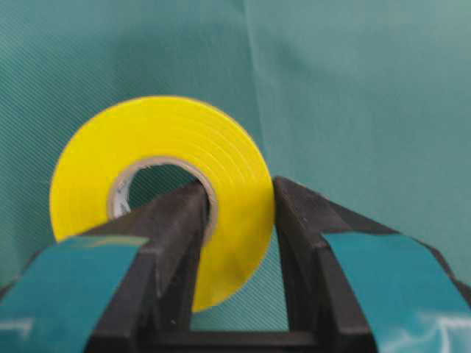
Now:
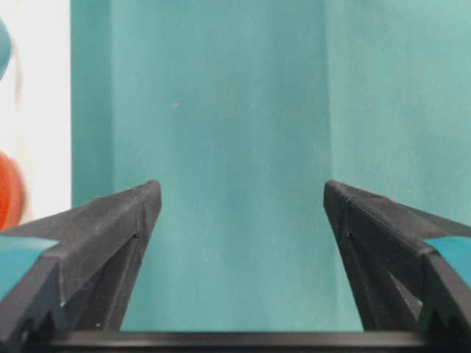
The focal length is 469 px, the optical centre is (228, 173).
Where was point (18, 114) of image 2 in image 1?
out of view
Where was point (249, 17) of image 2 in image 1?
hidden
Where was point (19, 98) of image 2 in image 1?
out of view
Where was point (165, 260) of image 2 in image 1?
out of view
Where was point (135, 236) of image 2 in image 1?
on the gripper
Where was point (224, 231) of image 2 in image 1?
out of view
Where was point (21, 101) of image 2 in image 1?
out of view
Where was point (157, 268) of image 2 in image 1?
out of view
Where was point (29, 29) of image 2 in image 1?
out of view
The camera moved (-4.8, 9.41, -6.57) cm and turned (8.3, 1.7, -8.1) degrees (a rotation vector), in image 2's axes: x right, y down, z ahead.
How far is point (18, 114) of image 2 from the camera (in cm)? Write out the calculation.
In image 1: out of view, so can't triangulate
Depth ≈ 25.2 cm
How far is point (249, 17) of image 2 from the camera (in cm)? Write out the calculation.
In image 1: hidden, so can't triangulate
Depth ≈ 26.5 cm
